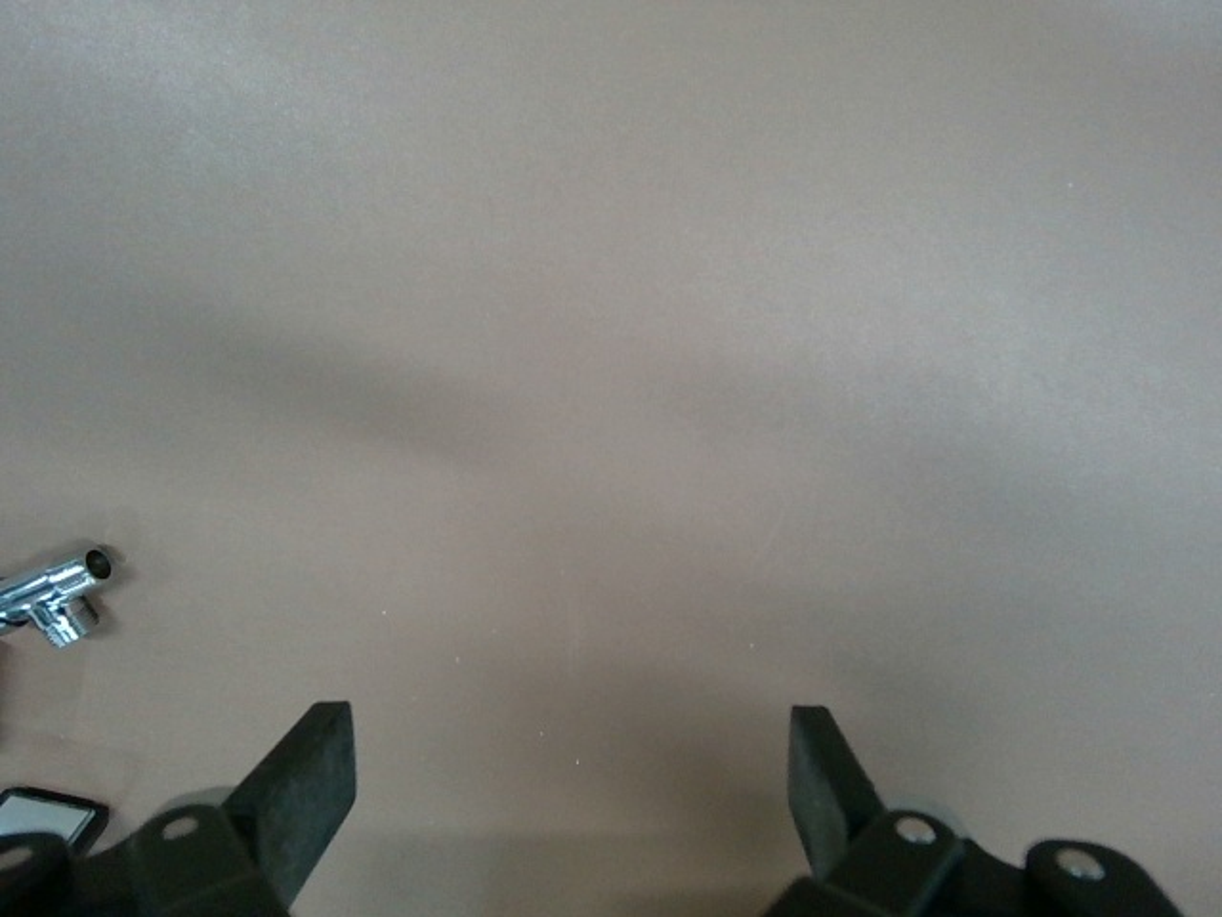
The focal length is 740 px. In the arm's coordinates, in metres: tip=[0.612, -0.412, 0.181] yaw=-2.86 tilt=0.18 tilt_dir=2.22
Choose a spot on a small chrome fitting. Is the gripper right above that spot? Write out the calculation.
Small chrome fitting: pixel (58, 595)
Where the gripper would land: (568, 500)
Gap right in the image ≈ -0.228 m
Gap up in the image ≈ -0.029 m
Image right, in the arm's axes = (cos(yaw), sin(yaw)) = (cos(-2.86), sin(-2.86)) = (-0.961, -0.278)
Image up, in the arm's axes = (-sin(yaw), cos(yaw)) = (0.278, -0.961)
Move = gap right * image right + gap up * image up = -0.228 * (-0.961, -0.278) + (-0.029) * (0.278, -0.961) = (0.211, 0.091) m
New position = tip + move = (0.612, -0.412) + (0.211, 0.091) = (0.823, -0.321) m
Distance to move = sqrt(0.211^2 + 0.091^2) = 0.230 m
Lined up (within 0.02 m)? 0.230 >= 0.02, so no
